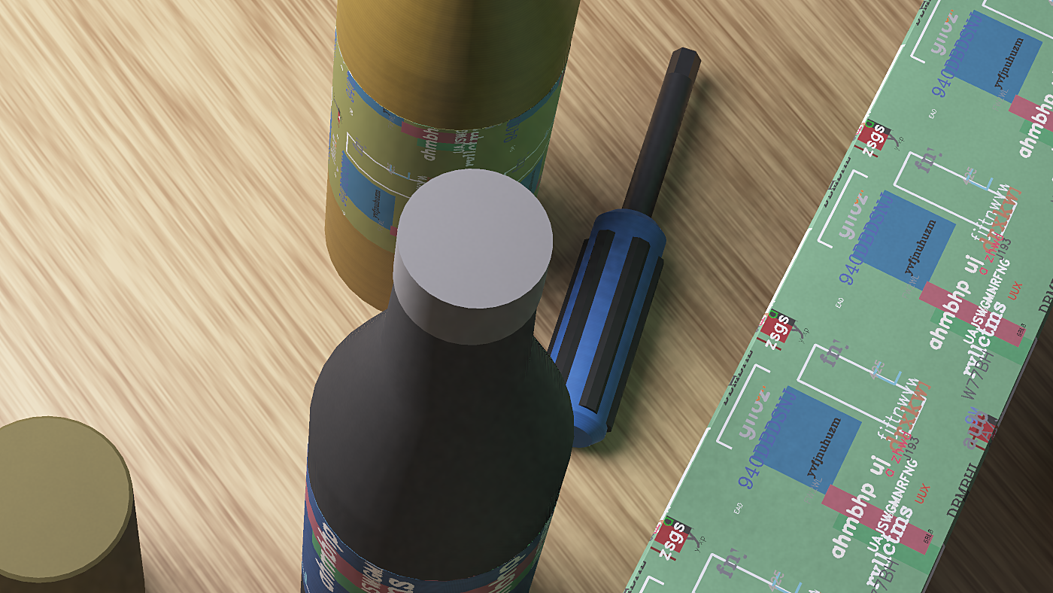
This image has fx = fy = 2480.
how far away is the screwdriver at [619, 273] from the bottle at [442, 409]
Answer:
203 mm
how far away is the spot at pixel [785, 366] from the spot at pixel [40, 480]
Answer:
199 mm
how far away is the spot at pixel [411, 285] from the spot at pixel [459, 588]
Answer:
122 mm
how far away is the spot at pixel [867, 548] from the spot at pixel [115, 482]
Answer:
203 mm
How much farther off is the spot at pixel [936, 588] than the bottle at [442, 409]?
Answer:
189 mm
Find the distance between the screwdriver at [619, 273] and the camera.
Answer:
709 mm
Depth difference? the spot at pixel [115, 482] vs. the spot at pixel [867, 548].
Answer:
111 mm
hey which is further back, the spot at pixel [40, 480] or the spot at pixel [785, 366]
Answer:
The spot at pixel [40, 480]
